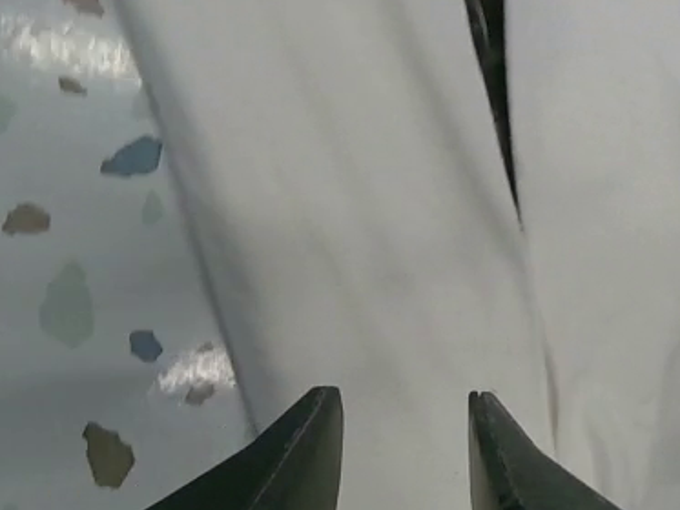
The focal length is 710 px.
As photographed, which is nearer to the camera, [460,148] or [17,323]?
[17,323]

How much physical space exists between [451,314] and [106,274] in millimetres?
109

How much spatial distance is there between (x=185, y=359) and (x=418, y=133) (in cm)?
9.8

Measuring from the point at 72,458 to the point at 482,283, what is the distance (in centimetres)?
13.6

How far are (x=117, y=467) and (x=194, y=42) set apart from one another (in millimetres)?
114

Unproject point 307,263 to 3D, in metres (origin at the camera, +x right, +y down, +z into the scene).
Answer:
(-0.009, 0.003, 0.214)

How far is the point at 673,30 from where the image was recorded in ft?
0.889

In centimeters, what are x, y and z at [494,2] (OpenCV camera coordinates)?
(5.1, -8.3, 23.2)

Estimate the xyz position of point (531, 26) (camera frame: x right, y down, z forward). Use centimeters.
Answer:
(6.5, -7.8, 23.9)

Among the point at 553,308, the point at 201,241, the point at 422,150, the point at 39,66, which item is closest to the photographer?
the point at 39,66

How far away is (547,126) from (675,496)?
190 millimetres

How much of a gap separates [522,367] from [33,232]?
16.5cm

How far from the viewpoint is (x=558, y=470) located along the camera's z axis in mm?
95

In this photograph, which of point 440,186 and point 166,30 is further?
point 440,186

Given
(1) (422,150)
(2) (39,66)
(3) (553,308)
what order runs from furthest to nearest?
1. (3) (553,308)
2. (1) (422,150)
3. (2) (39,66)

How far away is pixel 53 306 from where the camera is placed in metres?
0.186

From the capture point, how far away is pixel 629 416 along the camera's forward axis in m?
0.287

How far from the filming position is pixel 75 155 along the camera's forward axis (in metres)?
0.185

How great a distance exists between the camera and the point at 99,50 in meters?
0.184

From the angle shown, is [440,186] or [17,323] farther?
[440,186]

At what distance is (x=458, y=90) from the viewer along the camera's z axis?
230 mm

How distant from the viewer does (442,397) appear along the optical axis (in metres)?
0.242

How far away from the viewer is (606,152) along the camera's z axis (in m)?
0.262
